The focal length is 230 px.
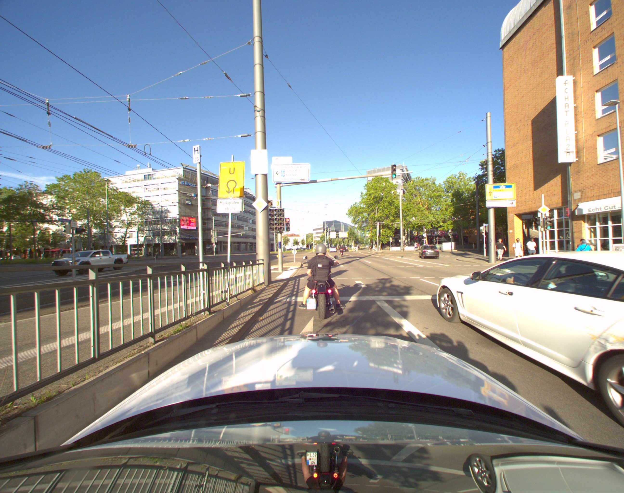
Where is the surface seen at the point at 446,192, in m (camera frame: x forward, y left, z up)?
(64.42, -35.97, 14.42)

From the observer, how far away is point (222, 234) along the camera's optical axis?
255 ft

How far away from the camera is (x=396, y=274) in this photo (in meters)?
12.4

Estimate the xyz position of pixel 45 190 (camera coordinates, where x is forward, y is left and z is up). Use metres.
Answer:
(47.55, 55.07, 11.06)

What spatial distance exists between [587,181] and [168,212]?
77.5 meters

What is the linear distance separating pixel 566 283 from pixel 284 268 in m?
14.6

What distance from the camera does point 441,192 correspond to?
62.3 meters

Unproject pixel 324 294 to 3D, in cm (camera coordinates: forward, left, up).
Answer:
(480, -17, -101)

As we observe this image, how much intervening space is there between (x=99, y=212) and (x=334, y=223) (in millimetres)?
51481

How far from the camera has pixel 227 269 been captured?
654 inches

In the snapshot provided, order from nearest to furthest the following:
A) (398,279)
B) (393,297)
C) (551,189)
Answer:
(393,297)
(398,279)
(551,189)

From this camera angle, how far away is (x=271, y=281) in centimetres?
892

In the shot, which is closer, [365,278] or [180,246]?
[365,278]

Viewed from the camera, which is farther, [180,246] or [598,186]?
[180,246]

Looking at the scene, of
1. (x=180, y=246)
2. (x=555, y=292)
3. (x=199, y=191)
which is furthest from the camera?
(x=180, y=246)

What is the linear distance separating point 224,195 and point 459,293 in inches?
208

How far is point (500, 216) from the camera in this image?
34.3 metres

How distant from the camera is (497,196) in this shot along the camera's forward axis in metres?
17.9

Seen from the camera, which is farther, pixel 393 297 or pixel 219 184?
pixel 393 297

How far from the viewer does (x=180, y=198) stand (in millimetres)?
65230

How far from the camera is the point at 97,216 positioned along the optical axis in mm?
54491

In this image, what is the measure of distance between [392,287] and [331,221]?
28572 mm

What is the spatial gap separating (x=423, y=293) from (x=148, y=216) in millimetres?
79478
